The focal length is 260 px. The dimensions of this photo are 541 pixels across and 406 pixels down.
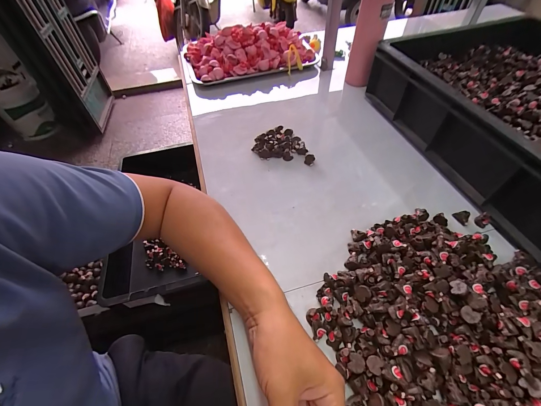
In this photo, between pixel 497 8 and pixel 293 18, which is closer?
pixel 497 8

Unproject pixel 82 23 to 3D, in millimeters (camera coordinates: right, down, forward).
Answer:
(-1495, -1423, 2071)

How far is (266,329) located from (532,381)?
0.27 metres

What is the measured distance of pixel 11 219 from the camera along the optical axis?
0.21 meters

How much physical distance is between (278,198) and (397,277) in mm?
214

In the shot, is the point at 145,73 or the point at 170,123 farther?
the point at 145,73

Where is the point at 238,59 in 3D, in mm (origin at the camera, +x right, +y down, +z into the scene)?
(-83, -371, 677)

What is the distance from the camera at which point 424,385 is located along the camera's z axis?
0.27 m

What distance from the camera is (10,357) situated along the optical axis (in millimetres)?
210

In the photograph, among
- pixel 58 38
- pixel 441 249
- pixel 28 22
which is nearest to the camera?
pixel 441 249

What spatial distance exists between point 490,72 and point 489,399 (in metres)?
0.61

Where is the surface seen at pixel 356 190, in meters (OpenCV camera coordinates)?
(0.148, -0.021, 0.449)

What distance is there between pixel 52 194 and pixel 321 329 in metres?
0.32

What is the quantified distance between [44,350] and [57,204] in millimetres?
133

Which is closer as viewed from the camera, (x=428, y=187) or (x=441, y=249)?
(x=441, y=249)

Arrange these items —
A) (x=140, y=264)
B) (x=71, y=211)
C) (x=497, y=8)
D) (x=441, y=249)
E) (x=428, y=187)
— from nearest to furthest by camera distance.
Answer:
(x=71, y=211) < (x=441, y=249) < (x=428, y=187) < (x=140, y=264) < (x=497, y=8)

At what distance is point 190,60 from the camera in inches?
27.91

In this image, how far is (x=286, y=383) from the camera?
0.23 metres

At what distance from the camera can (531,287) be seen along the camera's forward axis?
331 mm

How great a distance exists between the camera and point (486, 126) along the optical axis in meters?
0.38

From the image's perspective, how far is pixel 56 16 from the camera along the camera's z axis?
1.44 meters

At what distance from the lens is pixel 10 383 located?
0.683 feet

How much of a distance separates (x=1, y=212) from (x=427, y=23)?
1162 mm
